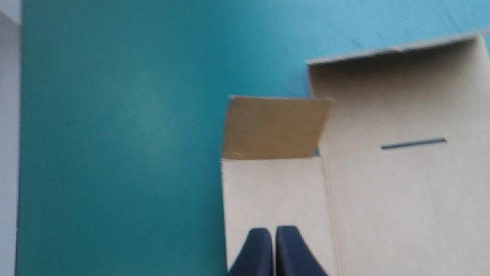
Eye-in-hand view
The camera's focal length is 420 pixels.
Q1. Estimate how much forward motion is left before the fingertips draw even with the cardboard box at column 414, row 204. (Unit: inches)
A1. Around 8.5 in forward.

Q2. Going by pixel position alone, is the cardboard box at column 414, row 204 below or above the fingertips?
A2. The cardboard box at column 414, row 204 appears above the fingertips in the camera image.

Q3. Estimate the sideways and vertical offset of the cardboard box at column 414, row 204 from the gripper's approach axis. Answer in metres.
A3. It's 0.123 m right and 0.100 m down.

